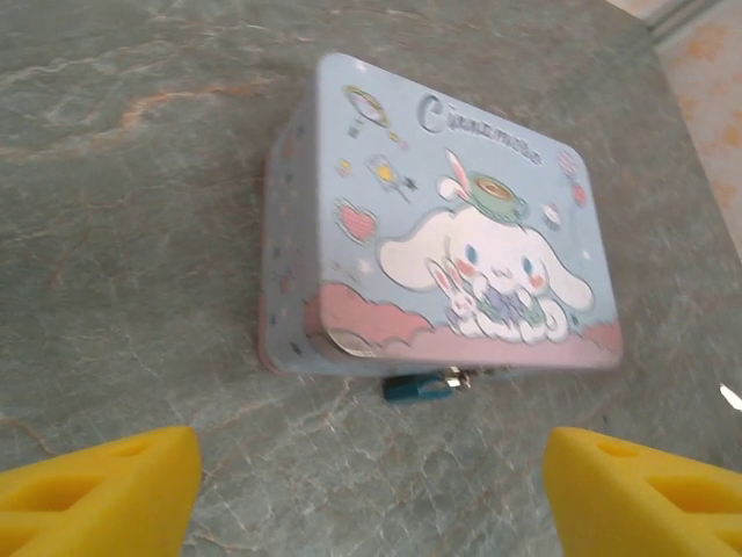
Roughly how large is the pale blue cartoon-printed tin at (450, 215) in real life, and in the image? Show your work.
Actual size: about 18.2 cm
Edges: (266, 215), (596, 215)
Apparent size = 596 - 266 = 330 px
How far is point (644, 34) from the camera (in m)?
0.61
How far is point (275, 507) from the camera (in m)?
0.20
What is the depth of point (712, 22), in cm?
63.4
